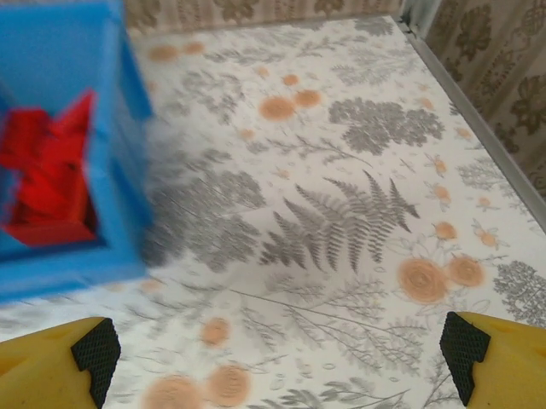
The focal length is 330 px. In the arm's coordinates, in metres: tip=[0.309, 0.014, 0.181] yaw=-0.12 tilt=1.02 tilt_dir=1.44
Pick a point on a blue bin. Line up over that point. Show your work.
Blue bin: pixel (60, 152)
Spot straight below the gripper: (274, 387)
Error right in the picture ≈ -0.193 m
Error up in the picture ≈ 0.184 m
Picture right, in the arm's axes = (cos(yaw), sin(yaw)) = (cos(-0.12), sin(-0.12)) = (0.993, -0.120)
Picture up, in the arm's axes = (-sin(yaw), cos(yaw)) = (0.120, 0.993)
Move = error right · picture right + error up · picture up = -0.193 · (0.993, -0.120) + 0.184 · (0.120, 0.993) = (-0.170, 0.206) m
Target = tip + move = (0.309, 0.014) + (-0.170, 0.206) = (0.139, 0.220) m
Length of the move = √((-0.170)² + 0.206²) = 0.267 m
Lined up already (within 0.02 m)? 0.267 ≥ 0.02, so no
